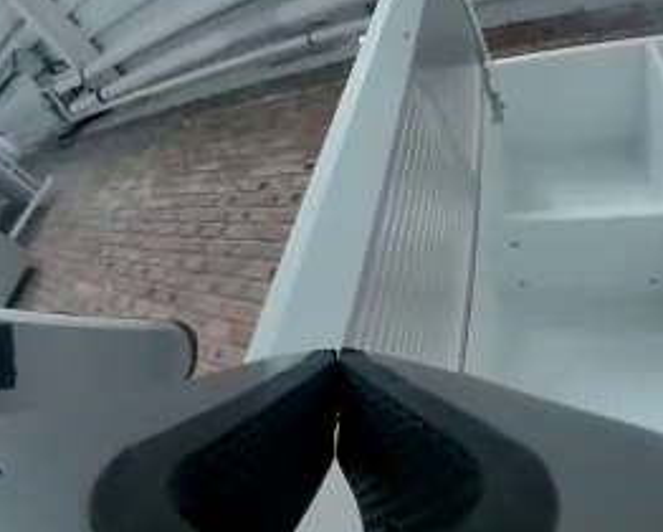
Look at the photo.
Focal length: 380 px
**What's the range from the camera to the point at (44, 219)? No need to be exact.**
Somewhere near 81 in.

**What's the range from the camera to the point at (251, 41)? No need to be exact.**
Somewhere near 55 in.

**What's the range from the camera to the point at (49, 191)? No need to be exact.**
Somewhere near 90 in.

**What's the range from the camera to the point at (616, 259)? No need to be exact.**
Somewhere near 18 in.

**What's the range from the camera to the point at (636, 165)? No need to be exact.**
Somewhere near 23 in.

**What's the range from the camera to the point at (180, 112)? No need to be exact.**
Somewhere near 73 in.

